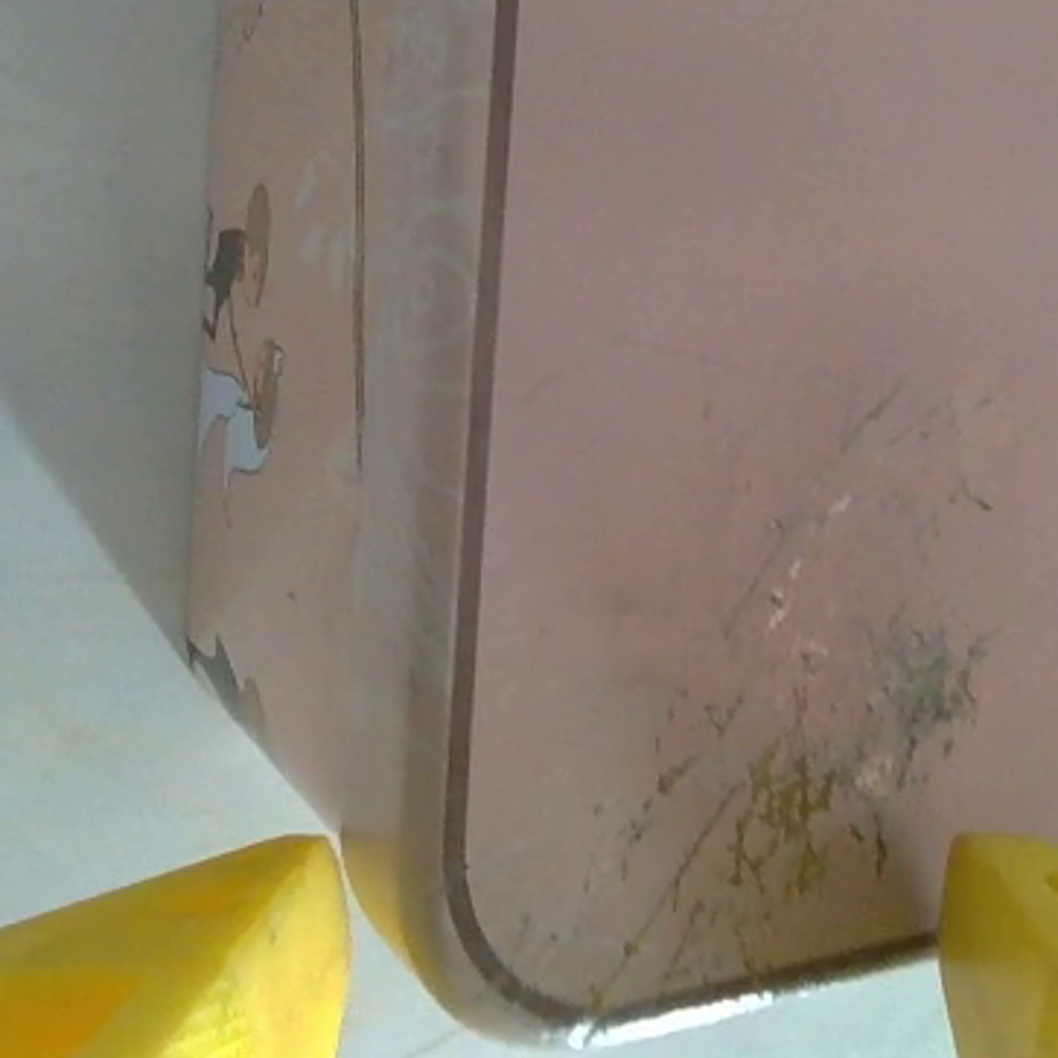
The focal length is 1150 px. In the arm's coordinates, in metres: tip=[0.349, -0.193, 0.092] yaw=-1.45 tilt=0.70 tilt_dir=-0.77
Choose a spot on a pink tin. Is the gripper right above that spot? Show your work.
Pink tin: pixel (855, 354)
Spot straight below the gripper: (641, 893)
Offset right in the image ~ 0.013 m
Offset up in the image ~ 0.044 m
Image right, in the arm's axes = (cos(yaw), sin(yaw)) = (cos(-1.45), sin(-1.45)) = (0.121, -0.993)
Image up, in the arm's axes = (-sin(yaw), cos(yaw)) = (0.993, 0.121)
Move = offset right * image right + offset up * image up = 0.013 * (0.121, -0.993) + 0.044 * (0.993, 0.121) = (0.045, -0.008) m
Target = tip + move = (0.349, -0.193) + (0.045, -0.008) = (0.394, -0.201) m
Length of the move = sqrt(0.045**2 + (-0.008)**2) = 0.046 m
Lined up (within 0.02 m)? 0.046 >= 0.02, so no
